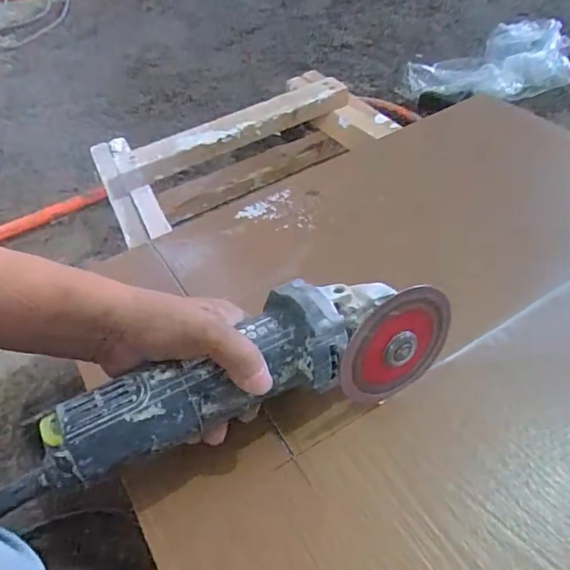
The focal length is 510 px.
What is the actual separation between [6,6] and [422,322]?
145.9cm

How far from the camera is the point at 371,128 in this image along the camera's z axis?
0.75 meters

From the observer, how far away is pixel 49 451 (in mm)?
300

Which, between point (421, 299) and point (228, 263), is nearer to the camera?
point (421, 299)

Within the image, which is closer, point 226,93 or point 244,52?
point 226,93

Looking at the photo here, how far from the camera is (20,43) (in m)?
1.19

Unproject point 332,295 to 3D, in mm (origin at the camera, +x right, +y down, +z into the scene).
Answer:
(34, 8, 364)

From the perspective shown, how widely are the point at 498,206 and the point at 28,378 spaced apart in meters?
0.66

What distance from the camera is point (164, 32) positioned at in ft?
3.97

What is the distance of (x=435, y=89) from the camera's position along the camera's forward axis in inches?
34.09

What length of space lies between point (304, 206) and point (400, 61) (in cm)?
63.0

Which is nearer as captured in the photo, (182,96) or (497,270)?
(497,270)

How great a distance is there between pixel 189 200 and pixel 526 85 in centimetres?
60.6

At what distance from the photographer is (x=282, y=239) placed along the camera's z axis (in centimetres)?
53.6

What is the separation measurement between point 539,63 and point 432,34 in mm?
278

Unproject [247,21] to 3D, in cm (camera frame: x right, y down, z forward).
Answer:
(-8.5, -60.3, 118.6)

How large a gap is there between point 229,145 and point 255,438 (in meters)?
0.47

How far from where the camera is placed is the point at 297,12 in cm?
118.7

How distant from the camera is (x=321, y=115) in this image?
75.6 centimetres

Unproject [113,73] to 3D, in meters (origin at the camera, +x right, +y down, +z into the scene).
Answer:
(-0.355, -0.440, 1.078)

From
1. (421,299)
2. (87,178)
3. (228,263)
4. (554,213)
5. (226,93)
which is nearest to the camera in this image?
(421,299)

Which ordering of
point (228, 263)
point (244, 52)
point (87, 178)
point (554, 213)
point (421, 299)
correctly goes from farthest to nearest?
point (244, 52) → point (87, 178) → point (554, 213) → point (228, 263) → point (421, 299)

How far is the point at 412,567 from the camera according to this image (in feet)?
1.02
